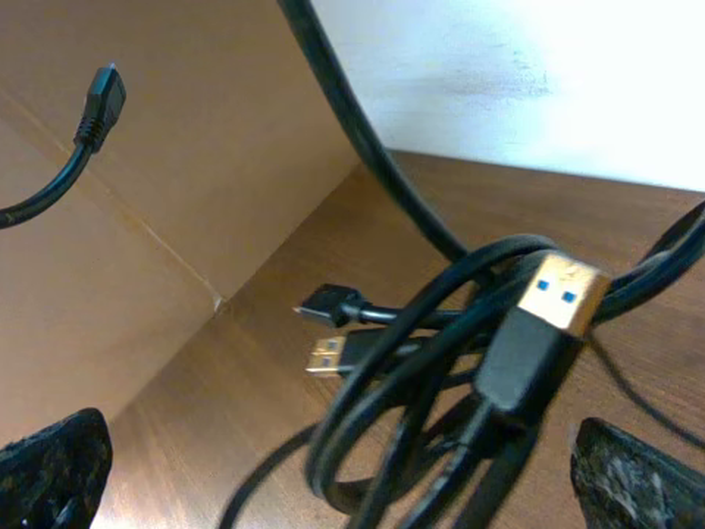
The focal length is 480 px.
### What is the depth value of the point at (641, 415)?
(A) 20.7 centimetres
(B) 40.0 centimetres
B

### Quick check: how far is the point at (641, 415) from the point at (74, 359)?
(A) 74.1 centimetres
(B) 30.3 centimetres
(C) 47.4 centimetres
A

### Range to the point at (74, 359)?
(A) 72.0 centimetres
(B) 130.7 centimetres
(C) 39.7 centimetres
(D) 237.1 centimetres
A

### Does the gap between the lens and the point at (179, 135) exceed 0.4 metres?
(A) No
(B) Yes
B

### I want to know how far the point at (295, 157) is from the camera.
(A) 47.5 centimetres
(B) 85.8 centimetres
B

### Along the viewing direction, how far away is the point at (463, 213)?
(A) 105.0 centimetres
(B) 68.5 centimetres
B

